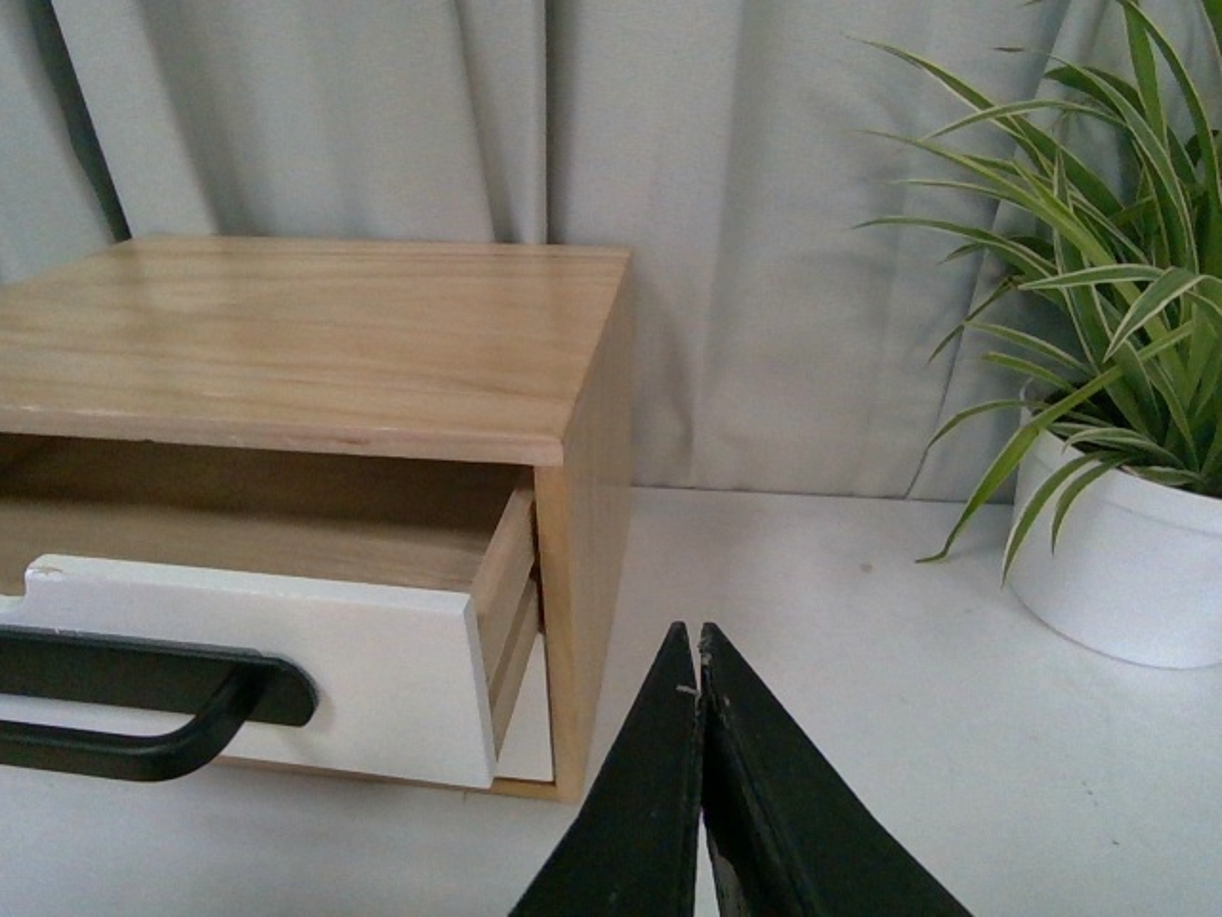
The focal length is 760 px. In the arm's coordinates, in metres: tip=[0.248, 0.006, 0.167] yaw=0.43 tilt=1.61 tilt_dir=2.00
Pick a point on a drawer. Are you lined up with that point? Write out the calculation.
Drawer: pixel (384, 669)
Spot straight below the gripper: below the image
Offset right in the image: about -0.077 m
Offset up in the image: about 0.095 m
Image right, in the arm's axes = (cos(yaw), sin(yaw)) = (cos(0.43), sin(0.43)) = (0.909, 0.417)
Image up, in the arm's axes = (-sin(yaw), cos(yaw)) = (-0.417, 0.909)
Move = offset right * image right + offset up * image up = -0.077 * (0.909, 0.417) + 0.095 * (-0.417, 0.909) = (-0.110, 0.054) m
Goal = tip + move = (0.248, 0.006) + (-0.110, 0.054) = (0.138, 0.060) m
Distance to move = sqrt((-0.110)^2 + 0.054^2) = 0.123 m
Lined up (within 0.02 m)? 0.123 >= 0.02, so no
